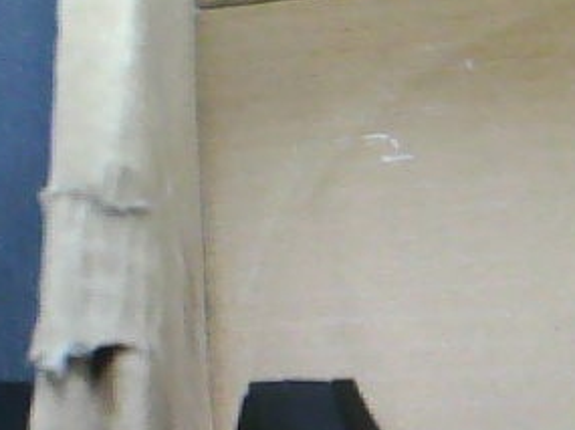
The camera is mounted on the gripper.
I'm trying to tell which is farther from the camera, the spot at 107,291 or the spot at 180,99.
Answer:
The spot at 180,99.
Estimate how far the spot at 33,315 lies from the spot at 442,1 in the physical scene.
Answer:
167 millimeters.
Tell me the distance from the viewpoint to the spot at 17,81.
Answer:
354 millimeters.
